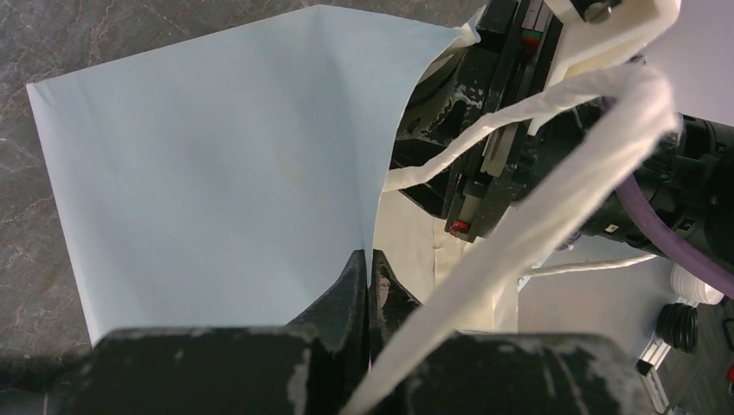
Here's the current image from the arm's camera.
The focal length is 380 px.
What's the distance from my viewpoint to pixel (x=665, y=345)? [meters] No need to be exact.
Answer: 0.78 m
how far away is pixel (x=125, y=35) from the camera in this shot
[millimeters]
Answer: 296 mm
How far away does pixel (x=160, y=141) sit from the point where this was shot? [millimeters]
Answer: 291 mm
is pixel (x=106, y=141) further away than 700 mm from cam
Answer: no
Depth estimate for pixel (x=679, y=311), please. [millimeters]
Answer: 754 mm
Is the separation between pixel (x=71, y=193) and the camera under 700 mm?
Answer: yes
